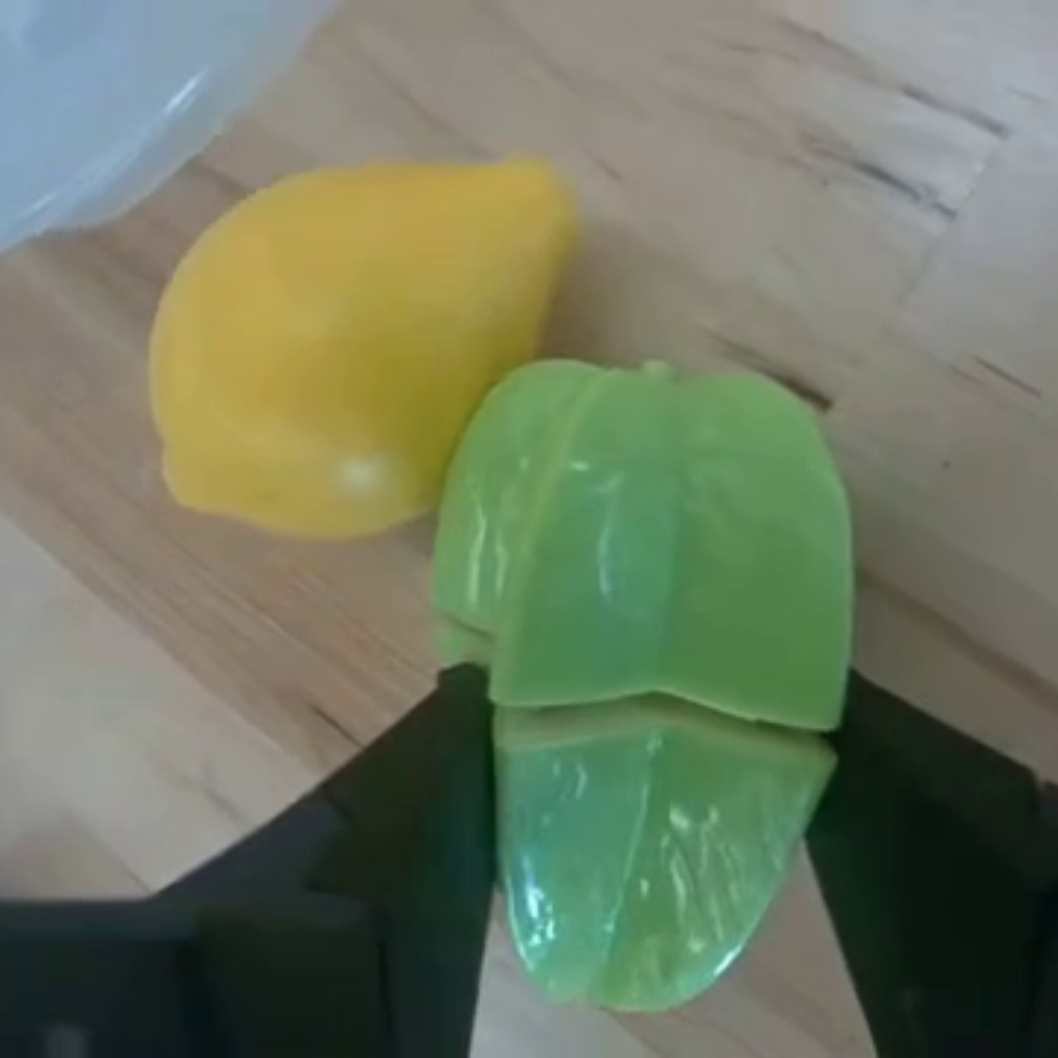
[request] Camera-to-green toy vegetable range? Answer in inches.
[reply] Looks like 3.5 inches.
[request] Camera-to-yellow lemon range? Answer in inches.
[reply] Looks like 4.0 inches.
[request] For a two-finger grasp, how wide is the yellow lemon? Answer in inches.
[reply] About 1.7 inches, judging by the image.
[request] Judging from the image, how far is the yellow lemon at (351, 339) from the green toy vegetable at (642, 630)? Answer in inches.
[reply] About 1.7 inches apart.
